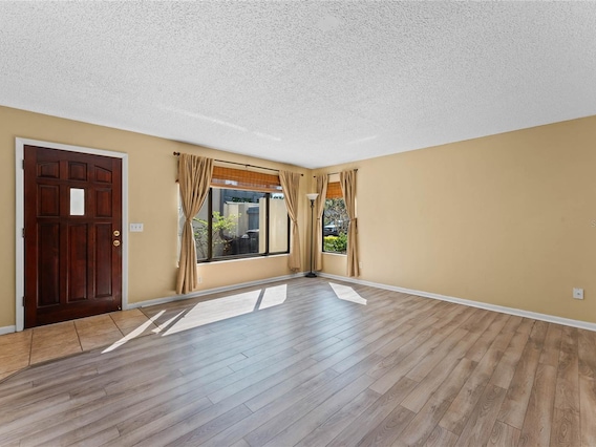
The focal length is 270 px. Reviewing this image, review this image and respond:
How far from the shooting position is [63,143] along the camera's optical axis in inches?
138

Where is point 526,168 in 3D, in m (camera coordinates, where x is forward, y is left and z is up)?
(3.87, -3.16, 0.76)

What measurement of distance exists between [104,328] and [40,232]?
1.45 meters

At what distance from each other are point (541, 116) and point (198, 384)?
4802mm

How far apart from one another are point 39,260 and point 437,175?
19.3 ft

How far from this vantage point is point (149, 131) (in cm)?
403

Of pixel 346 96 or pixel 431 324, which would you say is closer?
pixel 346 96

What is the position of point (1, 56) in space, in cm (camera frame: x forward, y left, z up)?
(219, 241, 136)

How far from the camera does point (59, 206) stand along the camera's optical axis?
11.4 feet

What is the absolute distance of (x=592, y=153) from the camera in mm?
3429

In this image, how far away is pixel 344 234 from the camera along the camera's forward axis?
6249 millimetres

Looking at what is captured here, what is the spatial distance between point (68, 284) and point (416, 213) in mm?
5403

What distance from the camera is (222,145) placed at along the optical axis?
466 cm

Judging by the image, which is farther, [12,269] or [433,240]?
[433,240]

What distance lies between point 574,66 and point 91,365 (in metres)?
4.96

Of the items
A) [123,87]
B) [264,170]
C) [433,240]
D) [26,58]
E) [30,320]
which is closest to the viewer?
[26,58]

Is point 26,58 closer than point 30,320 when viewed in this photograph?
Yes

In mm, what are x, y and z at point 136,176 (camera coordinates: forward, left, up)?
(4089, 2428, 701)

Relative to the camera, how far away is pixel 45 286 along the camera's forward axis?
3.37 metres

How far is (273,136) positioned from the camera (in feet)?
13.8

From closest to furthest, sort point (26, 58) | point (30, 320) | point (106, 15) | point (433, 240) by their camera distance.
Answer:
1. point (106, 15)
2. point (26, 58)
3. point (30, 320)
4. point (433, 240)

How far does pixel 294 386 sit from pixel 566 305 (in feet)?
12.3

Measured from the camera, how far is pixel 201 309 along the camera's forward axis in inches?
159
